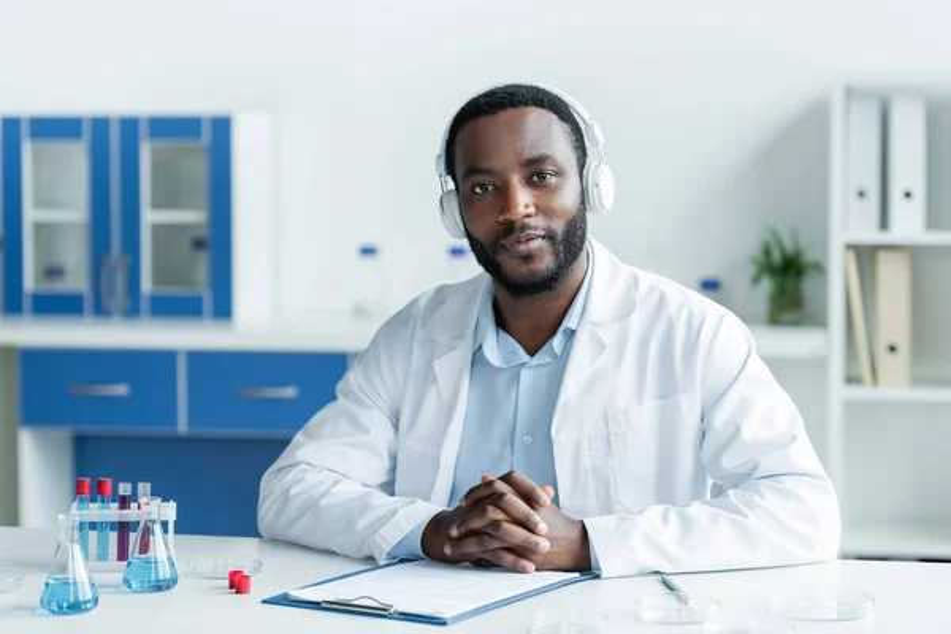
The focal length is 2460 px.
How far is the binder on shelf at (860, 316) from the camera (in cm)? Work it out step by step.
Endpoints: (847, 247), (868, 385)
True span ≈ 24.7 cm
Span in the image = sqrt((868 - 847)^2 + (385 - 247)^2) = 140 px
Distance = focal length * true span / span in the image = 2460 * 24.7 / 140 = 434.0 cm
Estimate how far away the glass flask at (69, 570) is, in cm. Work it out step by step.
Endpoints: (68, 513), (67, 614)
True span ≈ 11.1 cm
Span in the image = sqrt((68 - 67)^2 + (614 - 513)^2) = 101 px
Distance = focal length * true span / span in the image = 2460 * 11.1 / 101 = 270.4 cm
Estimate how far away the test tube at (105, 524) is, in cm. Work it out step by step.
Endpoints: (104, 478), (104, 561)
True span ≈ 9.7 cm
Span in the image = 561 - 478 = 83 px
Distance = focal length * true span / span in the image = 2460 * 9.7 / 83 = 287.5 cm
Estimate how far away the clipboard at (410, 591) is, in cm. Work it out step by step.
Endpoints: (264, 602), (595, 575)
True span ≈ 36.4 cm
Span in the image = sqrt((595 - 264)^2 + (602 - 575)^2) = 332 px
Distance = focal length * true span / span in the image = 2460 * 36.4 / 332 = 269.7 cm
